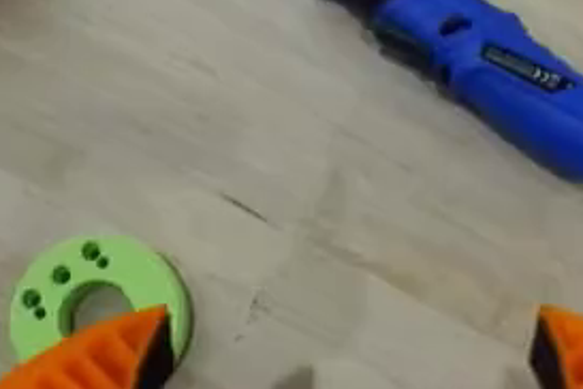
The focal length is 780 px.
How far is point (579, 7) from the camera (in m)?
0.482
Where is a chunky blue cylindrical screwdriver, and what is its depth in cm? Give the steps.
Location: (462, 39)
Edges: (464, 103), (522, 23)
Span in the image = sqrt((522 - 464)**2 + (103 - 23)**2) = 99 px
True span ~ 5.4 cm
Depth = focal length * true span / span in the image = 780 * 5.4 / 99 = 42.5 cm
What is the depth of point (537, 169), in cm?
46.3
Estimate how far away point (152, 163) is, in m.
0.458
